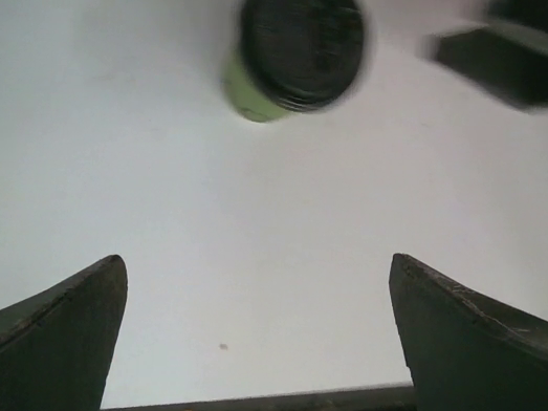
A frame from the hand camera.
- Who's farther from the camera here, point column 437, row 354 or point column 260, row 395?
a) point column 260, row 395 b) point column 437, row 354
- a)
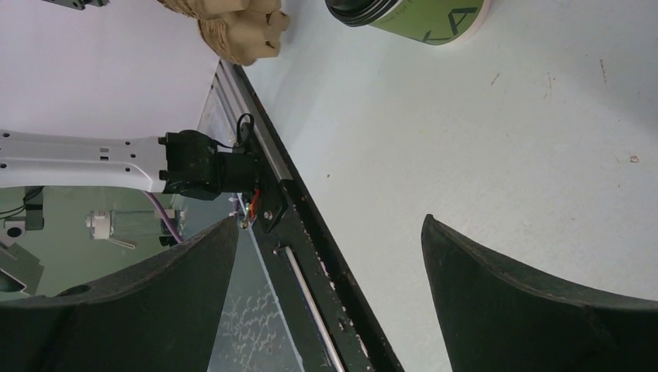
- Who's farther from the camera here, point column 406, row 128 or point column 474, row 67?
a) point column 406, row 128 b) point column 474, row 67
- a)
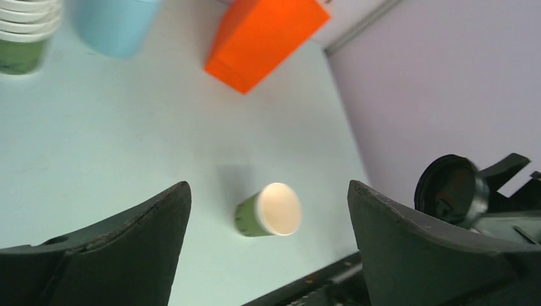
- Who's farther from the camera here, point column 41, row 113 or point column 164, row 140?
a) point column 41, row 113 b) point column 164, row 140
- b)
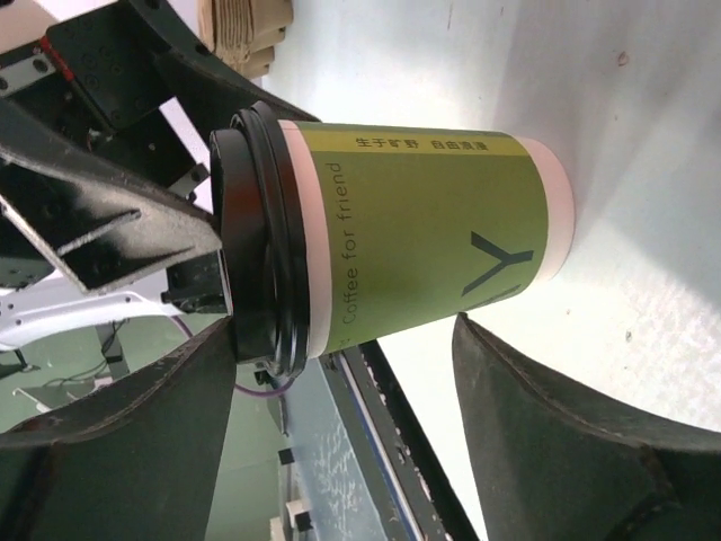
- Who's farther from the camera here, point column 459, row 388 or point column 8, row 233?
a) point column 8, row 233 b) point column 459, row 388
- a)
